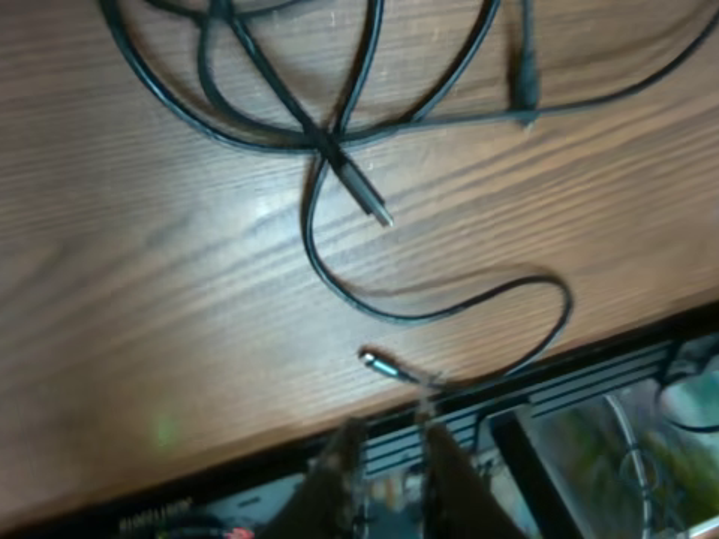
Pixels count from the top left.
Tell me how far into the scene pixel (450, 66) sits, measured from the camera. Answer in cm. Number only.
19.8

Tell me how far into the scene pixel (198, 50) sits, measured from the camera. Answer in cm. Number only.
17.4

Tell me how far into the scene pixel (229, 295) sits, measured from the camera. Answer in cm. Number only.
25.1

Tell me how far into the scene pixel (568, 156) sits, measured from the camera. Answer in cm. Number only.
24.5

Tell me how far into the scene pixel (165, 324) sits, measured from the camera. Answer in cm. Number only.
25.3

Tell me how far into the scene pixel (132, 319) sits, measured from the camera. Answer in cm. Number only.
24.7

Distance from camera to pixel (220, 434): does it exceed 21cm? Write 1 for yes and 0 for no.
1

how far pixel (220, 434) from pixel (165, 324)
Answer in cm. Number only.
11.3

